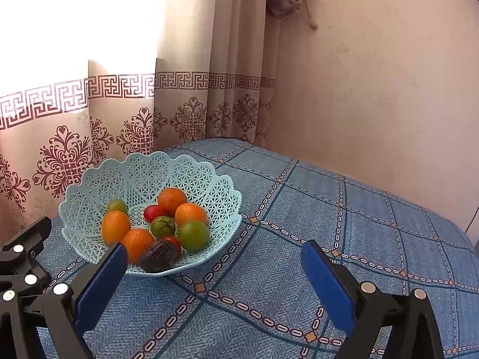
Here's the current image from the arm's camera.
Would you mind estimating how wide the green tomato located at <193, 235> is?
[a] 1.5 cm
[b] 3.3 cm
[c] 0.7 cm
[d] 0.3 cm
b
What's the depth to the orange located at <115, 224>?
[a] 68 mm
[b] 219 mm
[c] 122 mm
b
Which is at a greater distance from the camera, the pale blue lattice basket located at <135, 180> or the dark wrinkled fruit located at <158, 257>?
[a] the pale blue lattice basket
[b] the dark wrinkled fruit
a
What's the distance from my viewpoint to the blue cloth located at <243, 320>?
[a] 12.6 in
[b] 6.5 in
b
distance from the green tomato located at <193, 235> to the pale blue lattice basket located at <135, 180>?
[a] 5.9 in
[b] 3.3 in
a
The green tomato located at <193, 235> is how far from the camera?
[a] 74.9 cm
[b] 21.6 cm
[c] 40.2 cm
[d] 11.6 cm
b
